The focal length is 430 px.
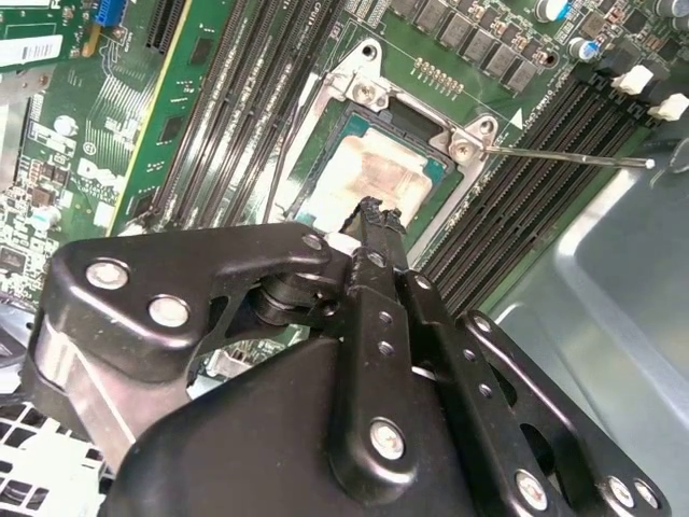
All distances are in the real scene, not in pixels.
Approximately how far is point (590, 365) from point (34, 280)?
251 millimetres

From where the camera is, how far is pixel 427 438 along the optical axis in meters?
0.074

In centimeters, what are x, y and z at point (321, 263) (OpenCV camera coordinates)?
(-0.5, 0.2, 10.7)

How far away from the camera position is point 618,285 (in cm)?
16.6

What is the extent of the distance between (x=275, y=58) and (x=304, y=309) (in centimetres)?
10.1

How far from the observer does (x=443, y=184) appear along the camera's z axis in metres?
0.185

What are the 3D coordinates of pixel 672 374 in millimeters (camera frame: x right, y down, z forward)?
(104, 37, 134)

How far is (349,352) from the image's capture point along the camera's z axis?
0.078 m

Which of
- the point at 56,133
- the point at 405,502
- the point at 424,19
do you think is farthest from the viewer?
the point at 56,133

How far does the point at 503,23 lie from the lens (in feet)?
0.503

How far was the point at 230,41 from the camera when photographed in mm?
154

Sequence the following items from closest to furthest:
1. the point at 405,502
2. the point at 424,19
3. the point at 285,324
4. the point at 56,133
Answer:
1. the point at 405,502
2. the point at 285,324
3. the point at 424,19
4. the point at 56,133

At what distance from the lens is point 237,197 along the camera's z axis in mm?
186

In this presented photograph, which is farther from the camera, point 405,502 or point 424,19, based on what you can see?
point 424,19

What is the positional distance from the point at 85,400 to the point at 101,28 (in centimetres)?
14.5

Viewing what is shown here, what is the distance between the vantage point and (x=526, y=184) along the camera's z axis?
183 mm

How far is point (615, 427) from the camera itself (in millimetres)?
142

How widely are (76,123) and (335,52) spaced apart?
10.7 cm

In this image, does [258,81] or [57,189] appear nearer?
[258,81]

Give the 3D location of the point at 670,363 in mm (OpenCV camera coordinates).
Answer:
(105, 34, 136)

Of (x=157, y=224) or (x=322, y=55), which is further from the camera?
(x=157, y=224)

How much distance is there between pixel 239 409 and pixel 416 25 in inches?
5.73

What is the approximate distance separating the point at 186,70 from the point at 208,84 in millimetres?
18
